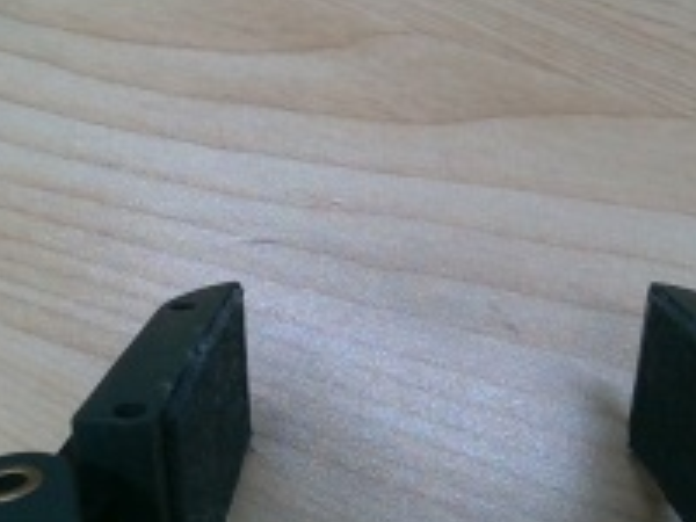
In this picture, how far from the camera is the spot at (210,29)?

15.2 centimetres.

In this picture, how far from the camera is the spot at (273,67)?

14.6 centimetres.

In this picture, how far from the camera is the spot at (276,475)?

10.3 centimetres.

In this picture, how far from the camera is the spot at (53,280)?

12.2 centimetres.

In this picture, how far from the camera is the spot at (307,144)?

13.5 centimetres.

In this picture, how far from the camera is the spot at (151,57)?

14.8 centimetres.

